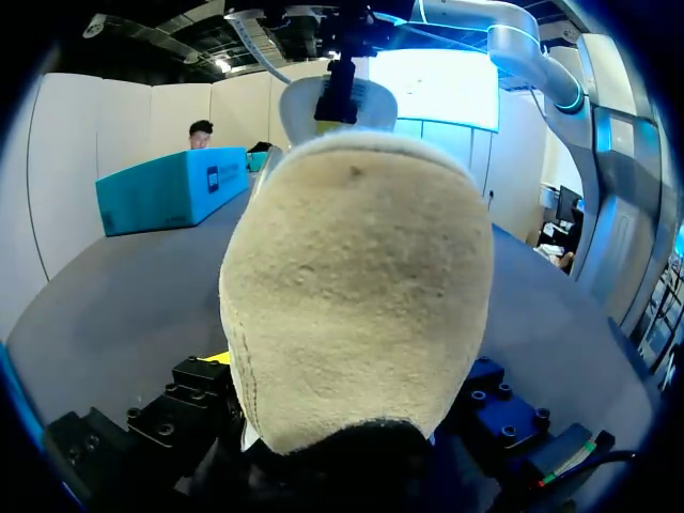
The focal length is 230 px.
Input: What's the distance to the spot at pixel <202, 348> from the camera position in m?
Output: about 0.13 metres
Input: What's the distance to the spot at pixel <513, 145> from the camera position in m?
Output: about 1.71 metres
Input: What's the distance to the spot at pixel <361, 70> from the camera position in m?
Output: about 1.58 metres
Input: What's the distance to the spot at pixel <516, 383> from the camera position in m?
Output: about 0.10 metres
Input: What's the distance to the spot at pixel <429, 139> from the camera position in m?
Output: about 1.82 metres
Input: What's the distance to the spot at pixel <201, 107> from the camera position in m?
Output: about 1.86 metres
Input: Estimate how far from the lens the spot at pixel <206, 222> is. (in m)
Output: about 0.37 metres
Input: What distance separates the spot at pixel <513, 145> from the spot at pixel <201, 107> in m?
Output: about 3.64 metres
